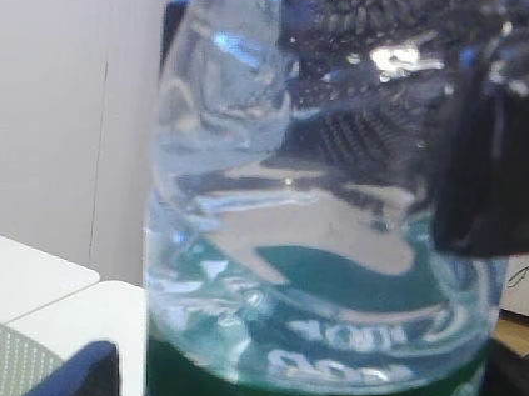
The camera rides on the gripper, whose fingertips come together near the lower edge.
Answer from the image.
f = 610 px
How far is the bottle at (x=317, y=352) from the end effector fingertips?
0.036 m

